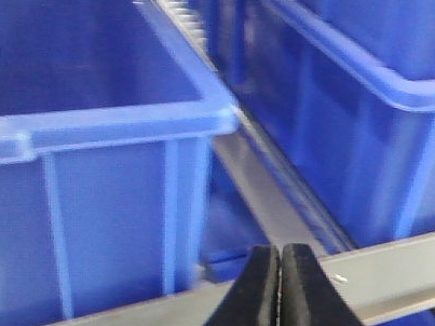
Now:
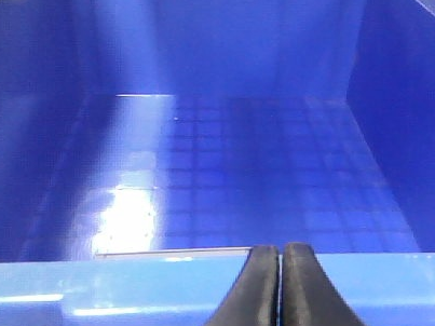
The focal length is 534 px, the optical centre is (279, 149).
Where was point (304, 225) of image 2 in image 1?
hidden
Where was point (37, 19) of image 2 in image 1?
out of view
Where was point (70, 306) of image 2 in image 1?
out of view
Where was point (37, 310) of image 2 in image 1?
out of view
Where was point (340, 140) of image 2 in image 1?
[80, 95]
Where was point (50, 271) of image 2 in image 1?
out of view
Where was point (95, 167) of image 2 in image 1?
out of view
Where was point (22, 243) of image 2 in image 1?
out of view
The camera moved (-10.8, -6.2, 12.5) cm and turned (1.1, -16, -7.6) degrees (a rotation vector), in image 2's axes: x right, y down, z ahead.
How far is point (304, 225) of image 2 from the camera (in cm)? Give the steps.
Same point in image 1: hidden, so can't triangulate
Depth by eye ≈ 44.6 cm
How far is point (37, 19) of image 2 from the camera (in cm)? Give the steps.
Same point in image 1: out of view, so can't triangulate
Depth by eye ≈ 45.7 cm
